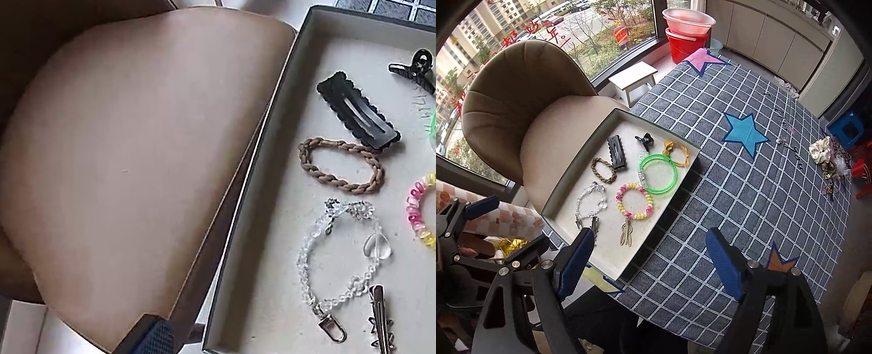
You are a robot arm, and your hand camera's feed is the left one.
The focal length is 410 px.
Between pixel (433, 348) and the brown padded chair at (5, 117), which is at greater depth?
Options: pixel (433, 348) | the brown padded chair at (5, 117)

the brown padded chair at (5, 117)

distance from camera to pixel (108, 314)?
Options: 46.6 cm | 80.8 cm

46.6 cm

Please tell me the depth of pixel (324, 123) as seen from the camera.
Options: 18.0 cm | 32.6 cm

32.6 cm

